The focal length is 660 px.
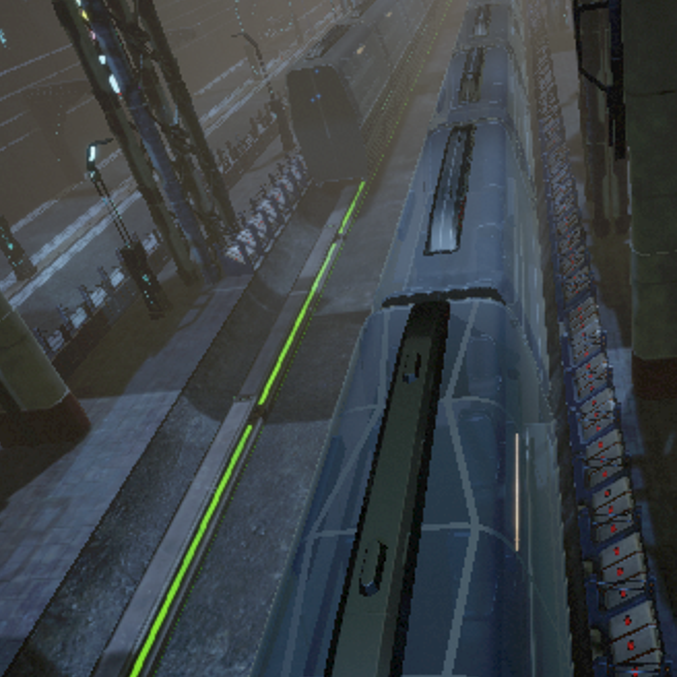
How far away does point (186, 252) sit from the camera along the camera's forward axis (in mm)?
23273

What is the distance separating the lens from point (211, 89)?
167ft

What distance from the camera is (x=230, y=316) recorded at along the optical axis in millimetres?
21490

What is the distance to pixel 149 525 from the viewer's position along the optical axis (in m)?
16.0

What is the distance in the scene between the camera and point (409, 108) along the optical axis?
39.2 meters

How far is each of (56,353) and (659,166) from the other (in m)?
17.0

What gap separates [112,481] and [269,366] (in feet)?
16.0

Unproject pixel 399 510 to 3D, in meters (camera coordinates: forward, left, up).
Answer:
(6.32, -0.62, -1.62)

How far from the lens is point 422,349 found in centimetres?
830

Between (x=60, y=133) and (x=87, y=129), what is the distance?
378cm

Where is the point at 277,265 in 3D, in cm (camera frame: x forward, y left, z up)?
(2455, 197, 270)

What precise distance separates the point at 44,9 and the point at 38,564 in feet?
107

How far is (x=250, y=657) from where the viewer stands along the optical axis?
12.8 m

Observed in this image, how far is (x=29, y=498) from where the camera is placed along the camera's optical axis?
16750mm

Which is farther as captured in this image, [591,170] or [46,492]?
[591,170]

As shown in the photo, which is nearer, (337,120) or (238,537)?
(238,537)

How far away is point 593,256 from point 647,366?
666cm

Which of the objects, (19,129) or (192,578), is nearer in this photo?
(192,578)

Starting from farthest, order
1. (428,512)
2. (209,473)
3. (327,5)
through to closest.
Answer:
(327,5), (209,473), (428,512)

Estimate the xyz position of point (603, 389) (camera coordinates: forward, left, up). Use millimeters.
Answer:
(12950, -5522, -1040)

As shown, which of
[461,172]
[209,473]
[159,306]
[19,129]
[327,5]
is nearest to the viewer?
[461,172]

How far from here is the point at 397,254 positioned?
24.2 metres

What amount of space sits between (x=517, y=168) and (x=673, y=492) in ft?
29.9
